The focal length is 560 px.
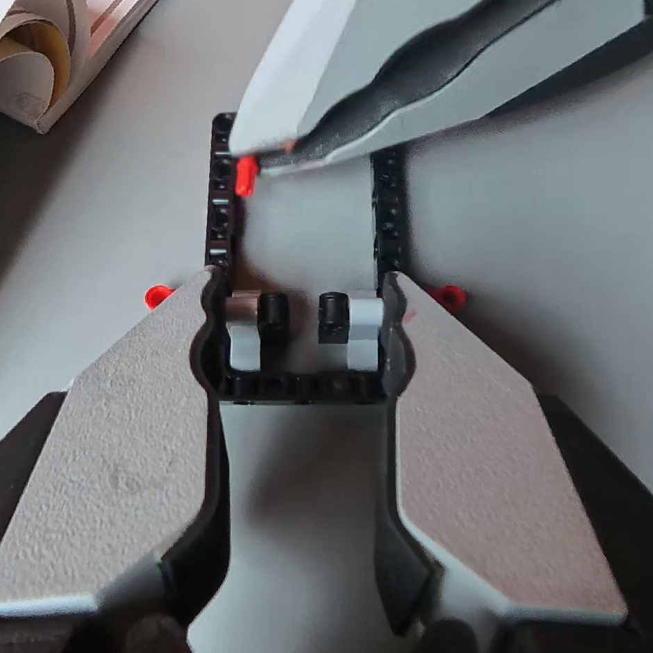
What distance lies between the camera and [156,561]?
66 millimetres

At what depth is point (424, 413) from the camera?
0.293 feet

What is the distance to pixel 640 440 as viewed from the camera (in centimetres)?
15.3

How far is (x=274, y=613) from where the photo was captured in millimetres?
137

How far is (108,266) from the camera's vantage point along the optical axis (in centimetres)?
16.2

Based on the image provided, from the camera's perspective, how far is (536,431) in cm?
8.7

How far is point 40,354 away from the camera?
0.154 metres
